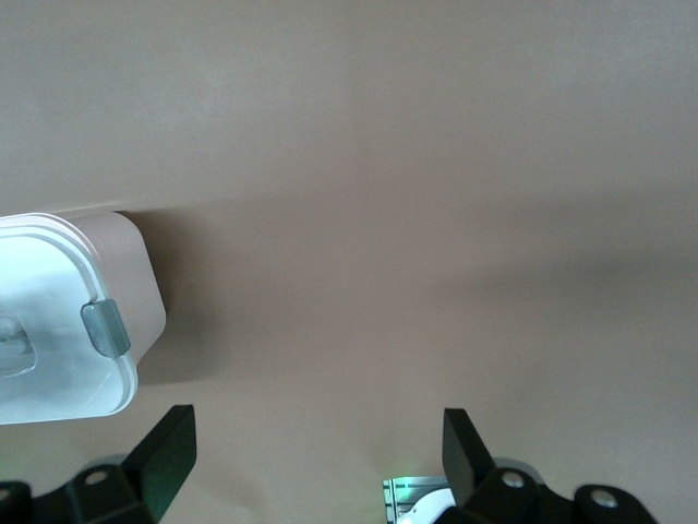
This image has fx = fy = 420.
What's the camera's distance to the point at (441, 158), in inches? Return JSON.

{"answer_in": 20.4}

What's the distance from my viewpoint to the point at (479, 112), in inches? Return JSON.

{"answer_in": 19.6}

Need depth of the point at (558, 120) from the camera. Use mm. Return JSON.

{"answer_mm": 495}

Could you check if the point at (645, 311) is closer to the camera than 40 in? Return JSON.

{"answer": true}

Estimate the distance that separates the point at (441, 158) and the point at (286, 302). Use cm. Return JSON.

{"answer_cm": 28.4}

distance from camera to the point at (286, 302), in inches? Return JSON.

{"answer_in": 23.5}

